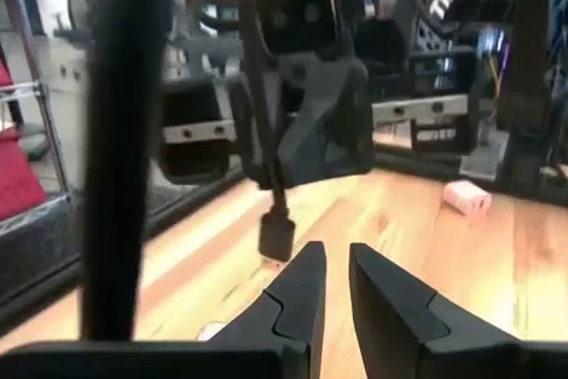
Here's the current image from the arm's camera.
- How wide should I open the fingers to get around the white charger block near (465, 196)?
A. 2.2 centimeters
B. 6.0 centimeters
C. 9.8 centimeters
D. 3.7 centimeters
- B. 6.0 centimeters
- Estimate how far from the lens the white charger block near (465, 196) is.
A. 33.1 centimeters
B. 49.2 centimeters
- B. 49.2 centimeters
